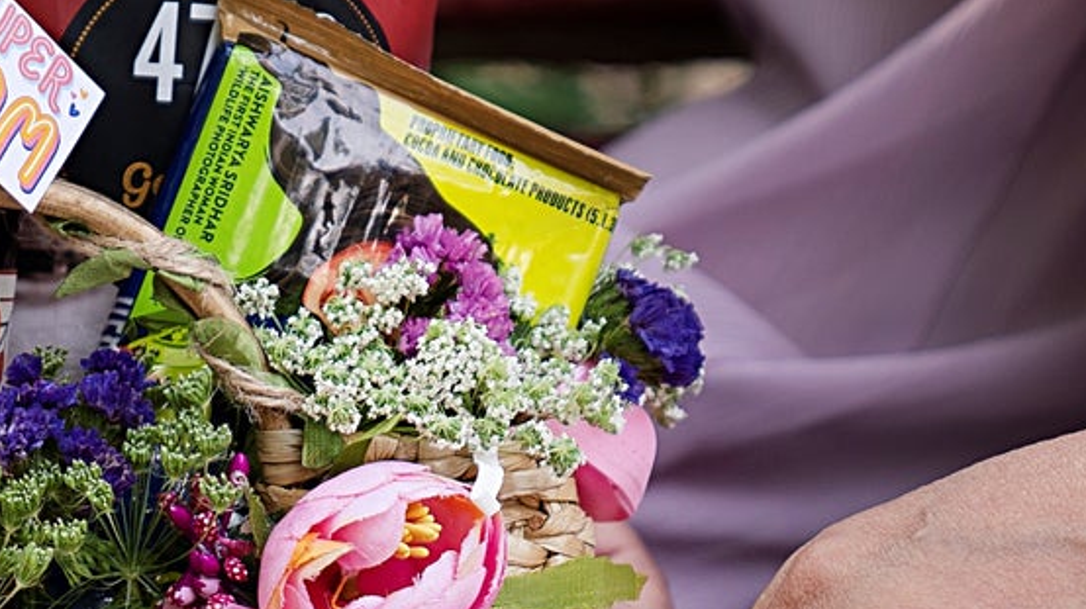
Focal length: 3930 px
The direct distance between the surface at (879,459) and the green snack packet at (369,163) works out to 0.252 m.
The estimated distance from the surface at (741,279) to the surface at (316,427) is 0.265 m.
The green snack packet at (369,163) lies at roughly 0.736 m from the camera.
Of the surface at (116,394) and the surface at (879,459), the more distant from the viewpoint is the surface at (879,459).
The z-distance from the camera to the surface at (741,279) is 0.949 m.
